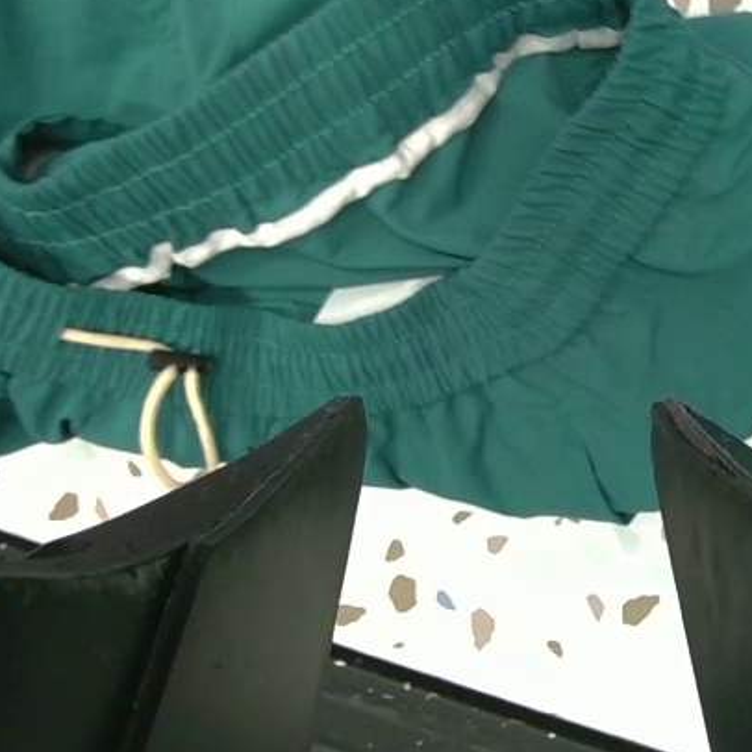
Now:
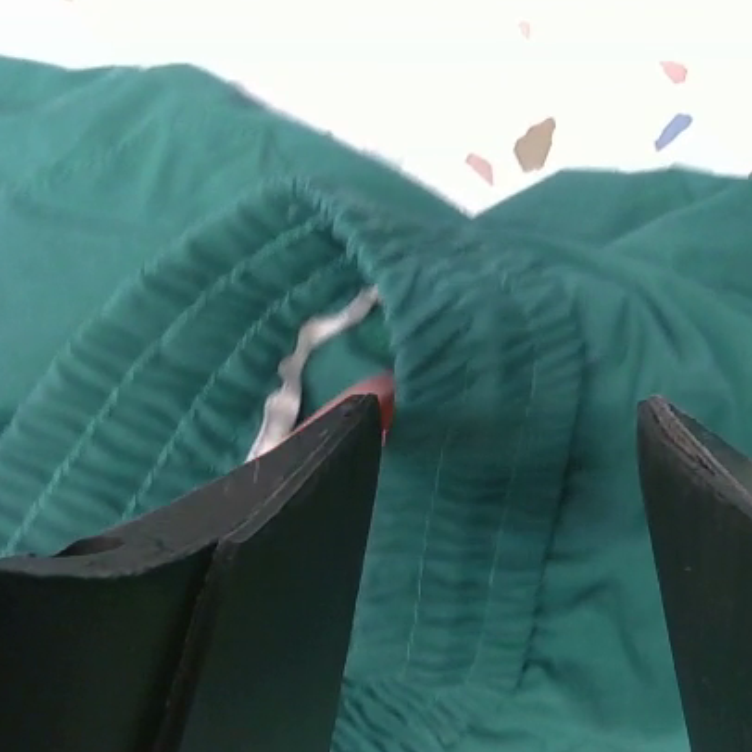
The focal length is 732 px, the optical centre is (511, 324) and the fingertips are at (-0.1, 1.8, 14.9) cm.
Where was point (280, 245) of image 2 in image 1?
out of view
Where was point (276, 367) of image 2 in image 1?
[494, 55]
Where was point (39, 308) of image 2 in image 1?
out of view
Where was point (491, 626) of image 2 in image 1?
[571, 288]
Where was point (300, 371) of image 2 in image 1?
[504, 69]
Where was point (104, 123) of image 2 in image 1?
out of view
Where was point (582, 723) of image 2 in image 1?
[600, 375]
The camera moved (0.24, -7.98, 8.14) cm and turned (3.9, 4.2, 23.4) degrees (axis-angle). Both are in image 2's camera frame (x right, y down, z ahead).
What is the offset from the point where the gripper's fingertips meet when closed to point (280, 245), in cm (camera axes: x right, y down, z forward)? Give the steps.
Same point in image 1: out of view, so can't triangulate
Depth by eye ≈ 16.1 cm
Right of the camera = (x - centre x) × depth / focal length = (280 - 511) × 16.1 / 732 = -5.1 cm
Down from the camera = (y - centre y) × depth / focal length = (245 - 324) × 16.1 / 732 = -1.7 cm
Offset = (right, down, depth) - fingertips = (-5.1, -1.7, 16.1) - (-0.1, 1.8, 14.9) = (-5.0, -3.5, 1.2) cm
If I closed now, would that point be between the fingertips? no
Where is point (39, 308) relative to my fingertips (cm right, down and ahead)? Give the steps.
Same point in image 1: out of view, so can't triangulate
Depth by eye ≈ 17.5 cm
Right of the camera = (x - centre x) × depth / focal length = (39 - 511) × 17.5 / 732 = -11.3 cm
Down from the camera = (y - centre y) × depth / focal length = (308 - 324) × 17.5 / 732 = -0.4 cm
Offset = (right, down, depth) - fingertips = (-11.3, -0.4, 17.5) - (-0.1, 1.8, 14.9) = (-11.2, -2.2, 2.6) cm
If I closed now, would that point be between the fingertips? no
